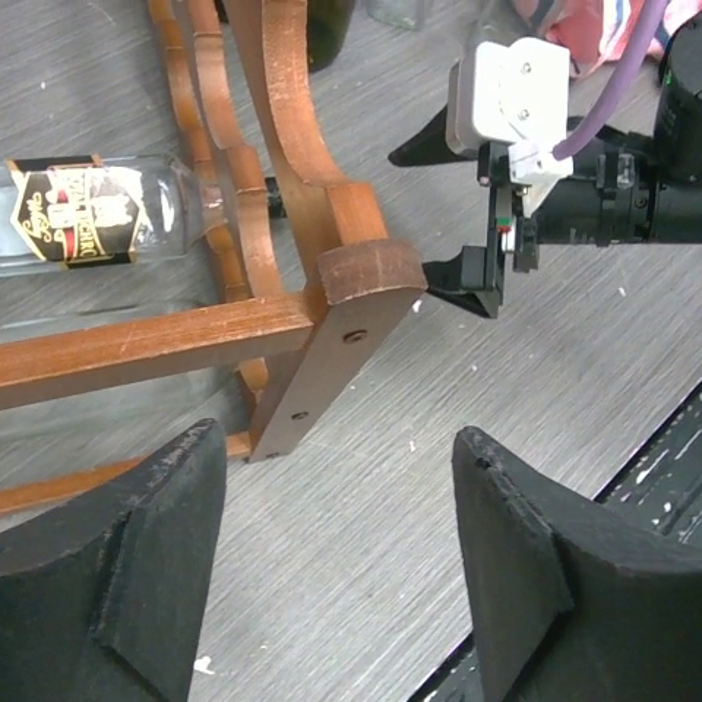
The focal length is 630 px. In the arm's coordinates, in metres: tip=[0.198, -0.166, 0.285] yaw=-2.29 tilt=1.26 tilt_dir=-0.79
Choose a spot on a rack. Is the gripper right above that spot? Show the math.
Rack: at (341, 313)
Spot straight below the gripper: (245, 540)
Offset right in the picture ≈ 0.004 m
Offset up in the picture ≈ 0.037 m
Picture right, in the arm's axes = (cos(yaw), sin(yaw)) = (cos(-2.29), sin(-2.29)) = (-0.659, -0.752)
Picture up, in the arm's axes = (-sin(yaw), cos(yaw)) = (0.752, -0.659)
Move = offset right · picture right + offset up · picture up = 0.004 · (-0.659, -0.752) + 0.037 · (0.752, -0.659) = (0.025, -0.027) m
Target = tip + move = (0.198, -0.166) + (0.025, -0.027) = (0.223, -0.193) m
Length of the move = √(0.025² + (-0.027)²) = 0.037 m
Lined up (within 0.02 m)? 0.037 ≥ 0.02, so no
